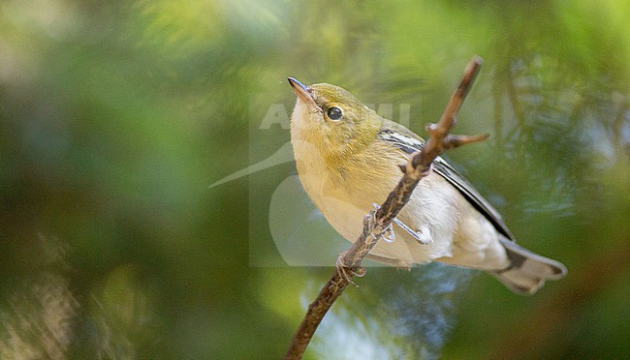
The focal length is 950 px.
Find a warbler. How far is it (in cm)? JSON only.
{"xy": [373, 170], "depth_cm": 31.8}
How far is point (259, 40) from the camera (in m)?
0.329
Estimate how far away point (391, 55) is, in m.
0.328
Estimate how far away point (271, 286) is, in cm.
36.0
